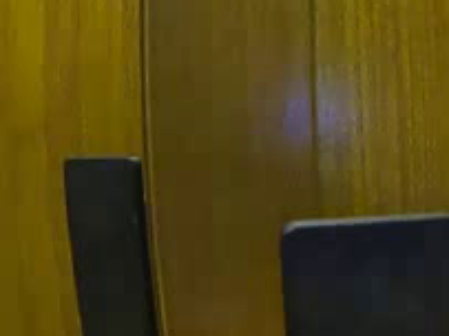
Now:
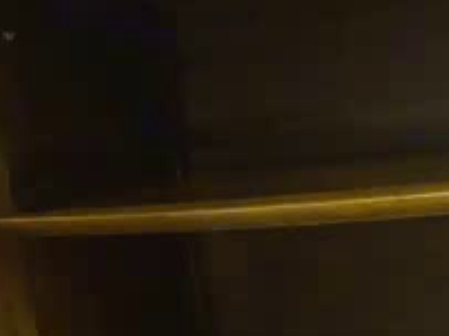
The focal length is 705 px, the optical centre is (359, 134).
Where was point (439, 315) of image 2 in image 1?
out of view
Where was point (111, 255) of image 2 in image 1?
hidden
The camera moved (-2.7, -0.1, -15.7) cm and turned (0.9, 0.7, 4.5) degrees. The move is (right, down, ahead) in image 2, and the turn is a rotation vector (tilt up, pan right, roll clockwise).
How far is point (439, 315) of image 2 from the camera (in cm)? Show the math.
In image 1: out of view, so can't triangulate
Depth ≈ 81.0 cm
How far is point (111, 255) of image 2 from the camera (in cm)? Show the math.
In image 1: hidden, so can't triangulate
Depth ≈ 66.6 cm
